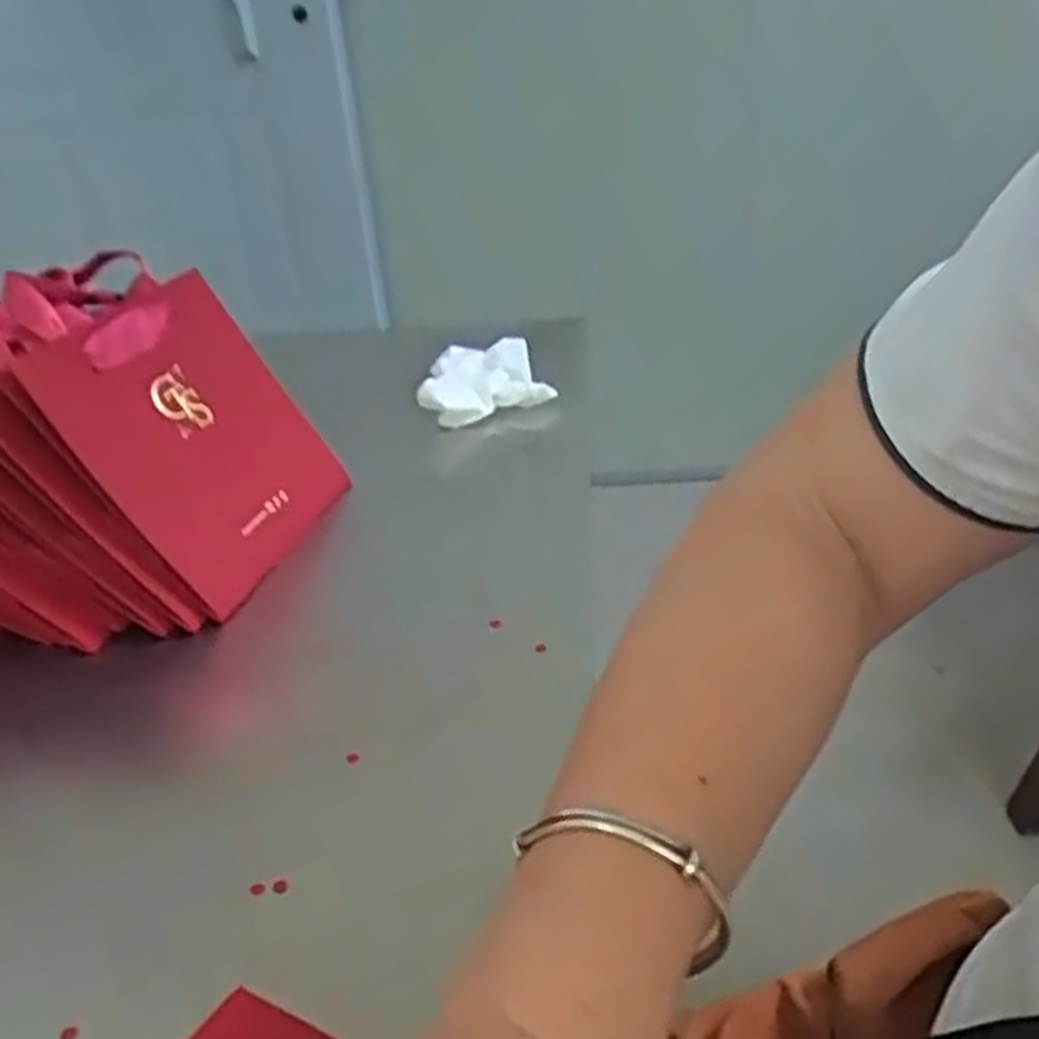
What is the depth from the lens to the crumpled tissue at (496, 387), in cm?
65.6
